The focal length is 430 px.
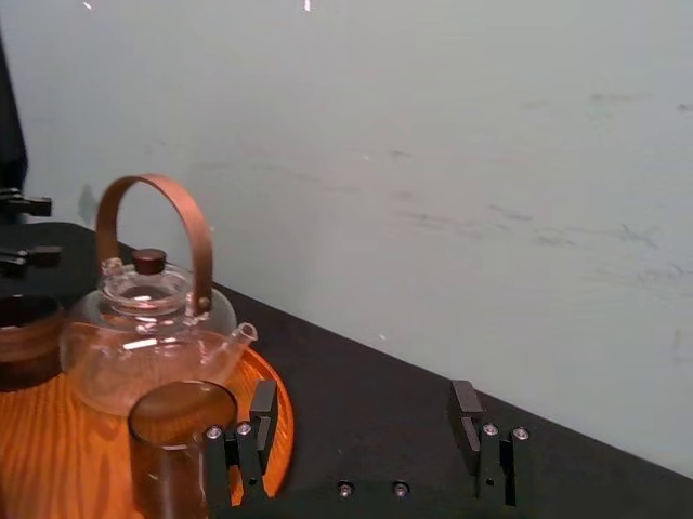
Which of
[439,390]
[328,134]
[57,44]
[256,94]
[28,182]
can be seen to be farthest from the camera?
[28,182]

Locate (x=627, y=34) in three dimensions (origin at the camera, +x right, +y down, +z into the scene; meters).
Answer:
(0.213, -0.178, 0.323)

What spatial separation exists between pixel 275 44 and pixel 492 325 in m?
0.402

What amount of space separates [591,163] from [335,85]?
0.271m

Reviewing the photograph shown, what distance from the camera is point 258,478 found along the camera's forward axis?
141 mm

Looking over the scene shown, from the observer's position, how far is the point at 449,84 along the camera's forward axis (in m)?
0.401

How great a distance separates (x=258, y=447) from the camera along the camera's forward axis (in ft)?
0.489

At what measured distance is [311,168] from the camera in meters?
0.506

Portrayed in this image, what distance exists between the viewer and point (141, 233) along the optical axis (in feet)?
2.386

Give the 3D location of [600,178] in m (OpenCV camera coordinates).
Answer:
(0.208, -0.072, 0.350)

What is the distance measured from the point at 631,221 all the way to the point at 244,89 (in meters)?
0.454

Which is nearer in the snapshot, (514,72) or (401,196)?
(514,72)

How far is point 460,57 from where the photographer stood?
0.391 metres

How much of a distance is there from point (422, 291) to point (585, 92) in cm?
23.3

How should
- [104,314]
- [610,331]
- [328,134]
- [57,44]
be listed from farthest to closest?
1. [57,44]
2. [328,134]
3. [610,331]
4. [104,314]

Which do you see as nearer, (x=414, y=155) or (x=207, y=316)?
(x=207, y=316)

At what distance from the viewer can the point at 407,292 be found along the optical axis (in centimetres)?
46.8

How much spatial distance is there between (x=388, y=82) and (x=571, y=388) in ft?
1.138

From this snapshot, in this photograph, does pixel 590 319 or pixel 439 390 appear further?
pixel 439 390

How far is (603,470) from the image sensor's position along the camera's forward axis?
0.342 meters

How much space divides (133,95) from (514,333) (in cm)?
65.3

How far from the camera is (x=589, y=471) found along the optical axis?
0.340 meters

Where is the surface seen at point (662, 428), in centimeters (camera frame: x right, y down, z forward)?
(26.6, 13.9, 35.9)
